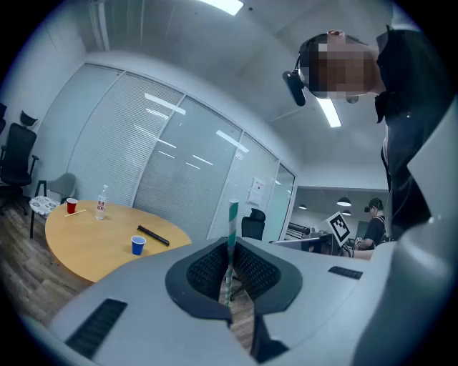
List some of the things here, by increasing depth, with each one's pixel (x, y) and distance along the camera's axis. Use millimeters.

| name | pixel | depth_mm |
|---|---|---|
| blue paper cup | [138, 242] | 407 |
| black office chair | [252, 226] | 1441 |

